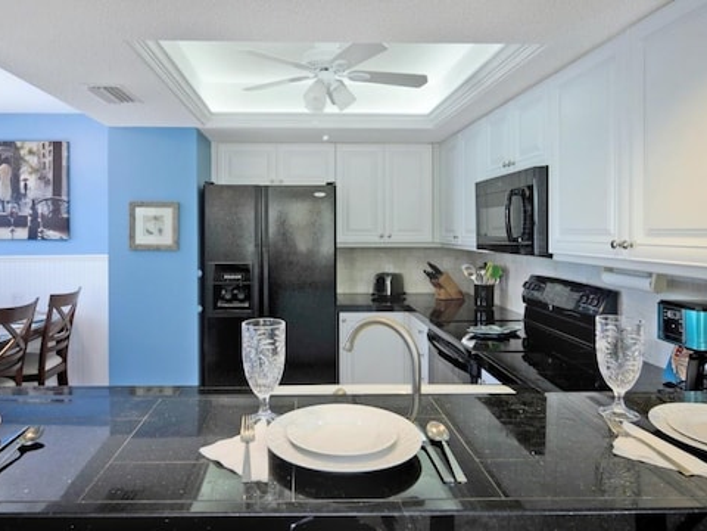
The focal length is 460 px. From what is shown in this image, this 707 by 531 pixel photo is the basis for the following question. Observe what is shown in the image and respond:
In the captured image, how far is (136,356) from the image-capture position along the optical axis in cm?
321

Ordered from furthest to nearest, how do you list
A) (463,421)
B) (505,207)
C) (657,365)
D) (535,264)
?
(535,264)
(505,207)
(657,365)
(463,421)

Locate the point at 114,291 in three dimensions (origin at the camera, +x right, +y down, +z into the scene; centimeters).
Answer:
(-170, 18, 318)

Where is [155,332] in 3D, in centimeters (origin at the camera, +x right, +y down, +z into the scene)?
(-141, 48, 322)

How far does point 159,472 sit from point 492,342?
6.49 feet

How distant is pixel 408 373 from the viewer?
137 inches

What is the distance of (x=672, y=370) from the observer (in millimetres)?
1685

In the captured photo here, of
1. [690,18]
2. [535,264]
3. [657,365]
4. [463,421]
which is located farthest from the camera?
[535,264]

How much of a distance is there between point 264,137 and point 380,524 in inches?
127

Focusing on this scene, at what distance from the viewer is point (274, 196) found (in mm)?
3292

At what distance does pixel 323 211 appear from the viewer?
132 inches

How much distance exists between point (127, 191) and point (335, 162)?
1582 mm

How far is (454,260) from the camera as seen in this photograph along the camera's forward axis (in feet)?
13.7

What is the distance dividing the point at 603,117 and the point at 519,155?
0.70m

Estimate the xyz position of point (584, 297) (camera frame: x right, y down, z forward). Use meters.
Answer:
(1.10, 0.15, 2.33)

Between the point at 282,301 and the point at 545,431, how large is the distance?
2.50 m

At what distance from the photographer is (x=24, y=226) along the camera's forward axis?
156 inches

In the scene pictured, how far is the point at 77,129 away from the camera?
4023mm

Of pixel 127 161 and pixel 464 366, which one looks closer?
pixel 464 366

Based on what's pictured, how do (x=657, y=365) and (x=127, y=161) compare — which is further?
(x=127, y=161)

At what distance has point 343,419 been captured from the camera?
94 cm

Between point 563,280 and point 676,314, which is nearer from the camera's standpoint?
point 676,314

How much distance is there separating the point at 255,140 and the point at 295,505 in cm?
328
